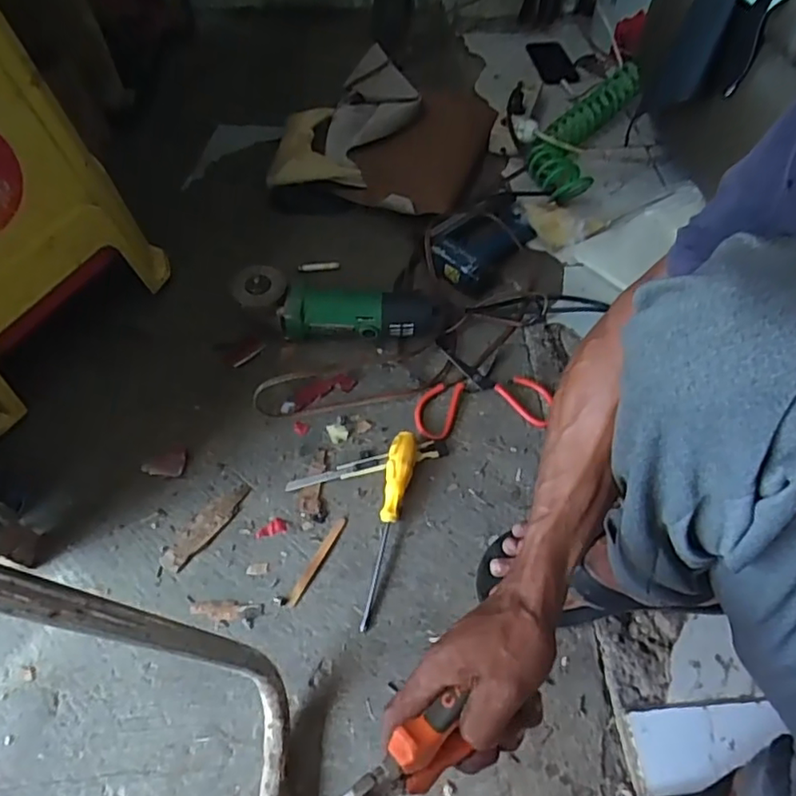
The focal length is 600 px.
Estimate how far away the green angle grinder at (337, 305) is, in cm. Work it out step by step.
Opposite edges: (230, 290), (442, 327)
Actual size across the view ≈ 28.5 cm
Size in pixels = √((442 − 230)² + (327 − 290)²) = 215 px
Distance = focal length × actual size / size in pixels = 600 × 28.5 / 215 = 79.5 cm
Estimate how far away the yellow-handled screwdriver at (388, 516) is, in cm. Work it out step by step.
Opposite edges: (415, 436), (359, 631)
Actual size across the view ≈ 22.3 cm
Size in pixels = √((415 − 359)² + (631 − 436)²) = 203 px
Distance = focal length × actual size / size in pixels = 600 × 22.3 / 203 = 65.9 cm
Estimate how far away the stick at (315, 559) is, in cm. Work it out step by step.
Opposite edges: (344, 517), (288, 607)
Actual size across the view ≈ 11.4 cm
Size in pixels = √((344 − 288)² + (607 − 517)²) = 106 px
Distance = focal length × actual size / size in pixels = 600 × 11.4 / 106 = 64.5 cm
